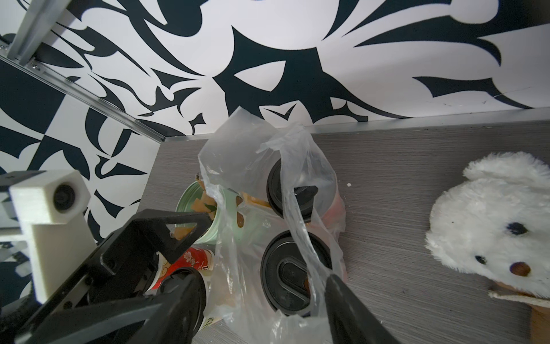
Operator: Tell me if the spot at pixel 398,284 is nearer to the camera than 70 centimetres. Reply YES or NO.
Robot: YES.
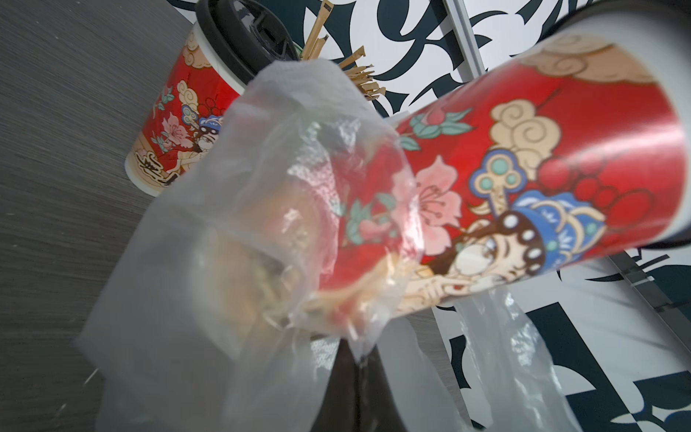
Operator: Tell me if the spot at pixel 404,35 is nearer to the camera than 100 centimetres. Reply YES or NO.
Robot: YES.
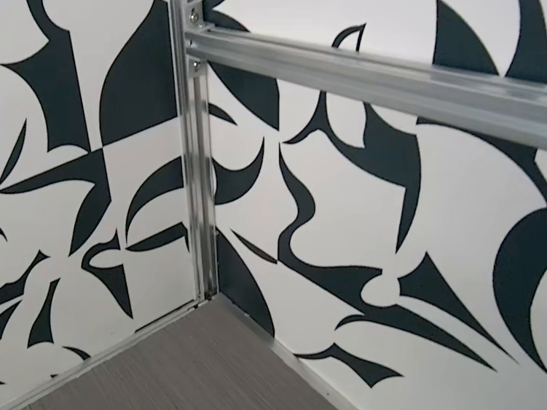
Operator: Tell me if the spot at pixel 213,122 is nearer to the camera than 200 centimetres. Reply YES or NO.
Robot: YES.
